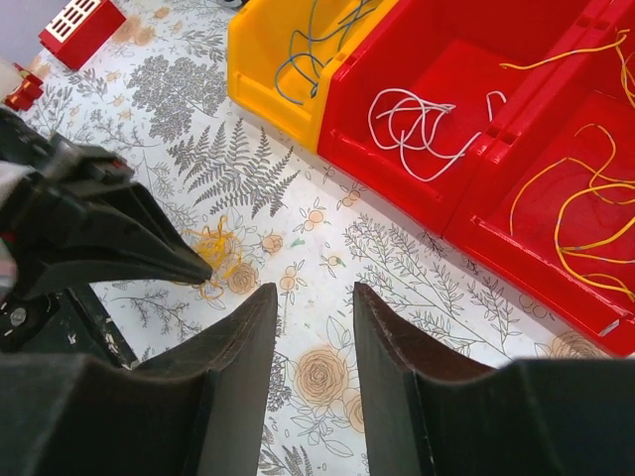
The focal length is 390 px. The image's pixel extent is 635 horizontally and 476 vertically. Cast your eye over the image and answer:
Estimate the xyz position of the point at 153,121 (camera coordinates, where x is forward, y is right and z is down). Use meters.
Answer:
(0.433, -0.184, -0.135)

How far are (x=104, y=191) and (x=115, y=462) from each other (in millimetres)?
190

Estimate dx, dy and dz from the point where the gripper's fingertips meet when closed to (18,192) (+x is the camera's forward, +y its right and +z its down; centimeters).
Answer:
(1.1, -12.3, -4.0)

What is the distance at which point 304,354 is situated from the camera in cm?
29.6

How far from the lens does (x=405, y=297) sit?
287 mm

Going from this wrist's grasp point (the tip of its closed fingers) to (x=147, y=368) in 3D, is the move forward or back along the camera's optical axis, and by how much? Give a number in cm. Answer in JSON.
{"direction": "back", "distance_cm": 7.9}

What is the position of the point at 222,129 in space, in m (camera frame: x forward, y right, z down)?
(0.397, -0.097, -0.115)

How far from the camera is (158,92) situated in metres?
0.447

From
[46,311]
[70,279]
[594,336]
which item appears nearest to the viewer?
[70,279]

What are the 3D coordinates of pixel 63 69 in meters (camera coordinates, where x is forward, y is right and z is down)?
(0.522, -0.344, -0.234)

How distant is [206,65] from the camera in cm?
43.6

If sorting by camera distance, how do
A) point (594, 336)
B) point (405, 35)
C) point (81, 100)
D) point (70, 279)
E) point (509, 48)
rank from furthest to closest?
1. point (81, 100)
2. point (509, 48)
3. point (405, 35)
4. point (594, 336)
5. point (70, 279)

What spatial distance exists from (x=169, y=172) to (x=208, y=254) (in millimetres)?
111

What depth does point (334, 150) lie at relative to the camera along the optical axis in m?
0.301

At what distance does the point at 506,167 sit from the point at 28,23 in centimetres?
70.1

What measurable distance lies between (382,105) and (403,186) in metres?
0.092

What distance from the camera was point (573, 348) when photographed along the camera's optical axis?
0.245 meters

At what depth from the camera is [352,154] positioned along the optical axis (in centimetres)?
29.1

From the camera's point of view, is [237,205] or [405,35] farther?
[237,205]

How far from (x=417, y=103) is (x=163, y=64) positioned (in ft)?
1.023

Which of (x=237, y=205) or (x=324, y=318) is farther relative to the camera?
(x=237, y=205)

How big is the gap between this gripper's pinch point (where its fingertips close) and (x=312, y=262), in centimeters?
16.9

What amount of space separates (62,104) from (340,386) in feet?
1.628

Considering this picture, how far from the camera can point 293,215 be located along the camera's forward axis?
338 mm

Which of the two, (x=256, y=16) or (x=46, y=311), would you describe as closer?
(x=256, y=16)

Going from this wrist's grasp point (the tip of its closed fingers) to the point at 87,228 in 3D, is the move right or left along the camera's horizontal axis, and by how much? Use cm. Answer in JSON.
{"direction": "left", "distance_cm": 10.5}

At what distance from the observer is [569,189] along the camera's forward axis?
0.272m
